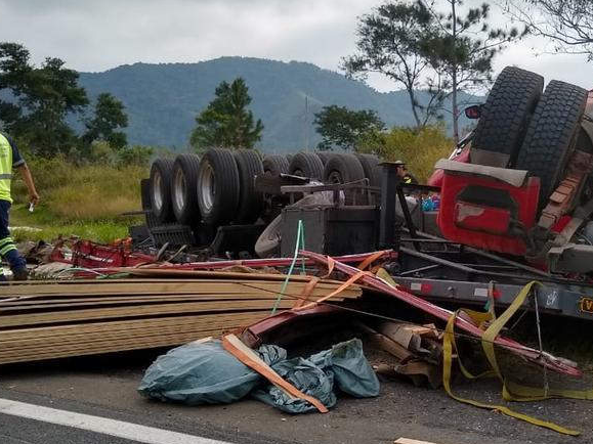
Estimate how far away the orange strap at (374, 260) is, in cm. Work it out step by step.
Edges: (357, 266), (390, 255)
Physical size ≈ 24.5 cm
Apparent size = √((390 − 357)² + (266 − 255)²) = 35 px
Focal length ≈ 810 px
Distance = focal length × physical size ÷ apparent size = 810 × 24.5 ÷ 35 = 567.0 cm
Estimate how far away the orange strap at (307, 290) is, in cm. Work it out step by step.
Edges: (317, 277), (300, 307)
Physical size ≈ 22.2 cm
Apparent size = √((317 − 300)² + (307 − 277)²) = 34 px
Distance = focal length × physical size ÷ apparent size = 810 × 22.2 ÷ 34 = 528.9 cm
